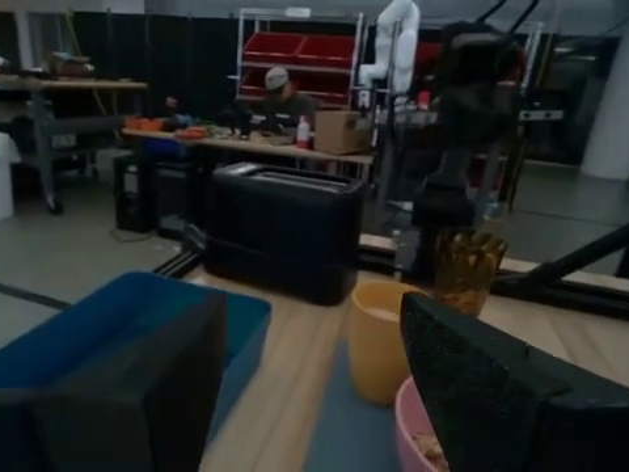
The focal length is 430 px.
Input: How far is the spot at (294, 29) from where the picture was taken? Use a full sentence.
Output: The depth of the spot at (294, 29) is 4.49 m.
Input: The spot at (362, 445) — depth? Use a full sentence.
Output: From the lens, the spot at (362, 445) is about 0.37 m away.
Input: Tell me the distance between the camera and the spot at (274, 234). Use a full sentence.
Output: The spot at (274, 234) appears at a camera distance of 0.61 m.
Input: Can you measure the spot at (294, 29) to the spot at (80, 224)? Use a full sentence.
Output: The segment joining the spot at (294, 29) and the spot at (80, 224) has a length of 2.94 m.
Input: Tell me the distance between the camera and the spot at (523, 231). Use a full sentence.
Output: The spot at (523, 231) is at a depth of 3.89 m.
